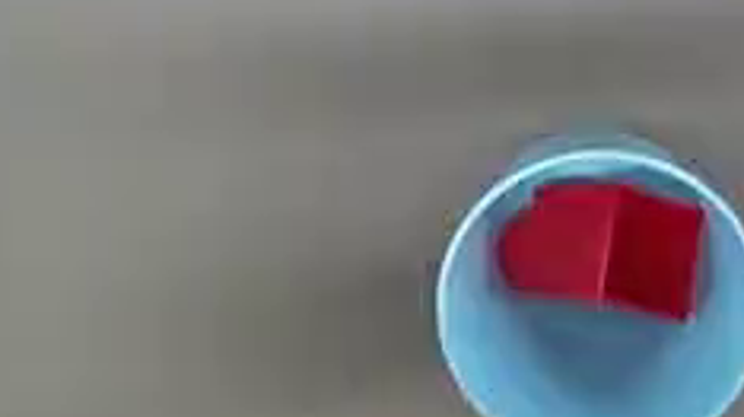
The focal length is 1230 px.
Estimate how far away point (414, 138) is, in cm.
36.2
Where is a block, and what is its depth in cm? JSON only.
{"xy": [602, 249], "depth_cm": 31.0}
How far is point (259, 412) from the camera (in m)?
0.38
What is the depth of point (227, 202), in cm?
36.6
